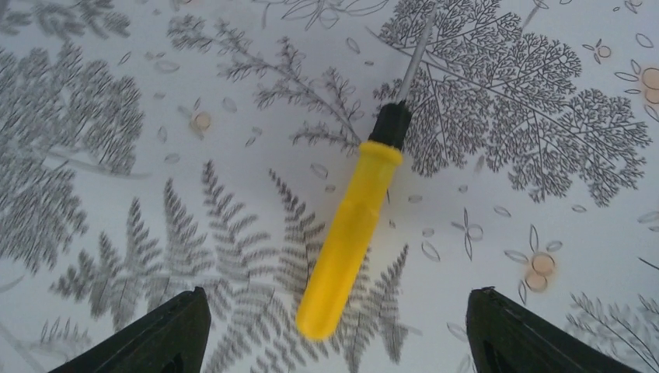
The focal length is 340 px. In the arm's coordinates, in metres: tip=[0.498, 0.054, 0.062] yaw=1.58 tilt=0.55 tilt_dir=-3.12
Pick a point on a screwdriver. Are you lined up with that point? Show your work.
Screwdriver: at (344, 249)
Where the gripper would land: (338, 284)
Gap right in the image ~ 0.002 m
Gap up in the image ~ 0.014 m
Image right, in the arm's axes = (cos(yaw), sin(yaw)) = (cos(1.58), sin(1.58)) = (-0.009, 1.000)
Image up, in the arm's axes = (-sin(yaw), cos(yaw)) = (-1.000, -0.009)
Move = gap right * image right + gap up * image up = 0.002 * (-0.009, 1.000) + 0.014 * (-1.000, -0.009) = (-0.014, 0.002) m
Target = tip + move = (0.498, 0.054) + (-0.014, 0.002) = (0.484, 0.056) m
Distance to move = sqrt((-0.014)**2 + 0.002**2) = 0.014 m
Lined up (within 0.02 m)? 0.014 < 0.02, so yes
